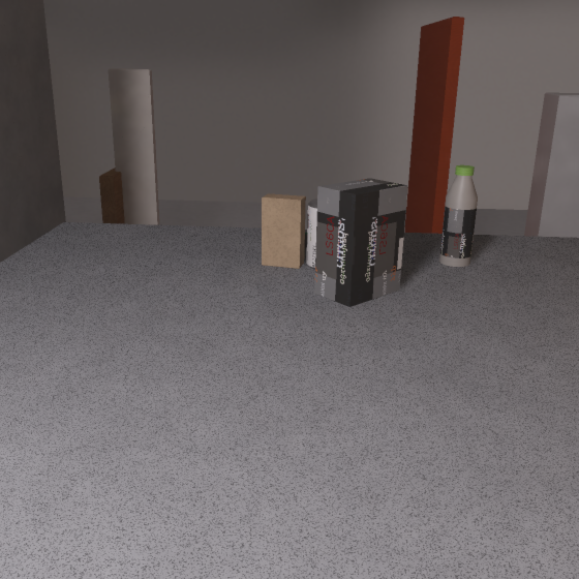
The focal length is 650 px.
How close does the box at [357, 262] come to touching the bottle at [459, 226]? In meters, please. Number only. 0.165
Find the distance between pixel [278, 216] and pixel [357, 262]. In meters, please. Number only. 0.210
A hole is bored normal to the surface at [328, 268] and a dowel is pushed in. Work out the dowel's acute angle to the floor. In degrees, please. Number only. 0
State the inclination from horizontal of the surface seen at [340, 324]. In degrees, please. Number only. 0
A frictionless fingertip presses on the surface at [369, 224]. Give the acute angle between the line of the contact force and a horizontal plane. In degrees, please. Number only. 0
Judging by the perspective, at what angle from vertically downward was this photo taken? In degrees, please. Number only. 70
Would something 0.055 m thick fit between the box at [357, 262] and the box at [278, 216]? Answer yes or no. yes
